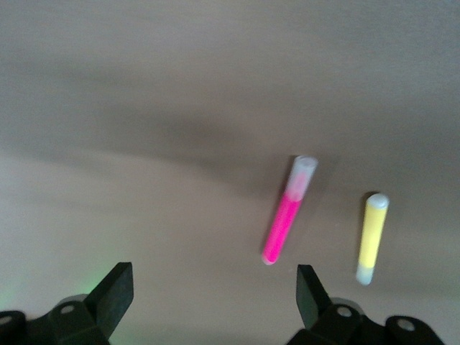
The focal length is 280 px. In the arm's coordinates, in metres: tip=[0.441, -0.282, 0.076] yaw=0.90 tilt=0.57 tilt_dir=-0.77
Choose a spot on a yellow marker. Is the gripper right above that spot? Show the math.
Yellow marker: pixel (377, 203)
Going straight down, the gripper lands at: (225, 188)
Offset right in the image: about 0.125 m
Offset up in the image: about -0.008 m
Image right, in the arm's axes = (cos(yaw), sin(yaw)) = (cos(0.90), sin(0.90)) = (0.622, 0.783)
Image up, in the arm's axes = (-sin(yaw), cos(yaw)) = (-0.783, 0.622)
Move = offset right * image right + offset up * image up = 0.125 * (0.622, 0.783) + (-0.008) * (-0.783, 0.622) = (0.084, 0.093) m
Goal = tip + move = (0.441, -0.282) + (0.084, 0.093) = (0.525, -0.189) m
Distance to move = sqrt(0.084^2 + 0.093^2) = 0.125 m
Lined up (within 0.02 m)? 0.125 >= 0.02, so no
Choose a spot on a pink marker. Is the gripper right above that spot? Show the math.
Pink marker: pixel (304, 167)
Going straight down, the gripper lands at: (225, 188)
Offset right in the image: about 0.061 m
Offset up in the image: about 0.026 m
Image right, in the arm's axes = (cos(yaw), sin(yaw)) = (cos(0.90), sin(0.90)) = (0.622, 0.783)
Image up, in the arm's axes = (-sin(yaw), cos(yaw)) = (-0.783, 0.622)
Move = offset right * image right + offset up * image up = 0.061 * (0.622, 0.783) + 0.026 * (-0.783, 0.622) = (0.018, 0.064) m
Goal = tip + move = (0.441, -0.282) + (0.018, 0.064) = (0.459, -0.218) m
Distance to move = sqrt(0.018^2 + 0.064^2) = 0.066 m
Lined up (within 0.02 m)? 0.066 >= 0.02, so no
